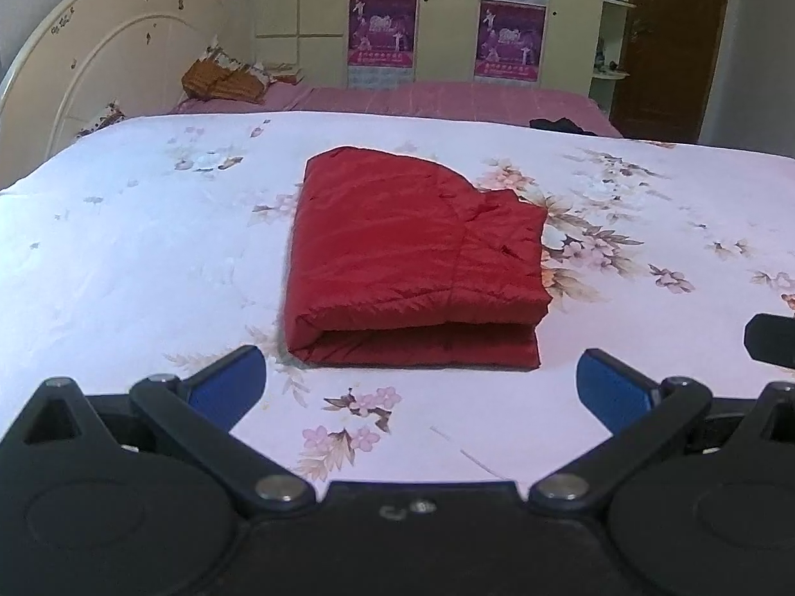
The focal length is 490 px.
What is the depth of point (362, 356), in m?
0.376
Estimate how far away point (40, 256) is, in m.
0.443
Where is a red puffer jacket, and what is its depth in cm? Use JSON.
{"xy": [411, 266], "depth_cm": 38.5}
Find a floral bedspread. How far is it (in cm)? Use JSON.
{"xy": [137, 257], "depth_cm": 47.2}
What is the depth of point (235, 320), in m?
0.409
